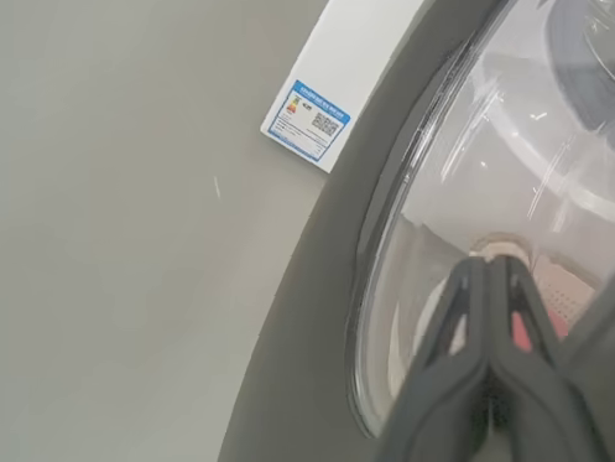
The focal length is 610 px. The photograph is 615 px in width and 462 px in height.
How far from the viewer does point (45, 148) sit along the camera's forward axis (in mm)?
728

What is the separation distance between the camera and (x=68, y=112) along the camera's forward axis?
29.53 inches

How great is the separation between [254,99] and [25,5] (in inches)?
10.57

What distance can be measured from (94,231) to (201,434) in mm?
234

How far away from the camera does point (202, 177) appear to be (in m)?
0.768

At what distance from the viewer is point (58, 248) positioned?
0.693 metres

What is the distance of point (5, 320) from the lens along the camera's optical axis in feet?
2.140

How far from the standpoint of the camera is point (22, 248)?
2.241ft

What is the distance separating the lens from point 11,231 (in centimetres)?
68.6

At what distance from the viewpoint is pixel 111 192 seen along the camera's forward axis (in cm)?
73.0

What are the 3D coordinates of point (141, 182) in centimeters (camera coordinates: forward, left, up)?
(74.4, 17.6, 5.5)

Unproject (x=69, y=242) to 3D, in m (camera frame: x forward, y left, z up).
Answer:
(0.698, 0.229, -0.008)

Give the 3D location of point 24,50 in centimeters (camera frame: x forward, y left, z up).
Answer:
(76.1, 30.6, 20.3)

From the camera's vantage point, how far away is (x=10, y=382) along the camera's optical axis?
63.3 centimetres
